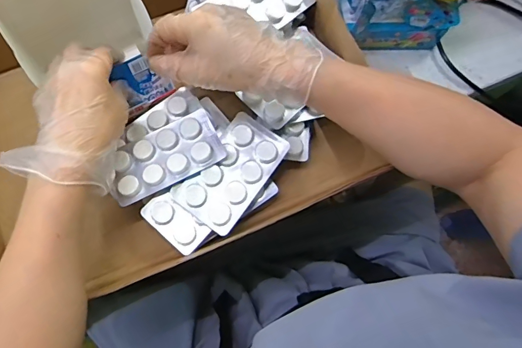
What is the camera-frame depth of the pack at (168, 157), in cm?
39.8
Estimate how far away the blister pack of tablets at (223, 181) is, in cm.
39.1
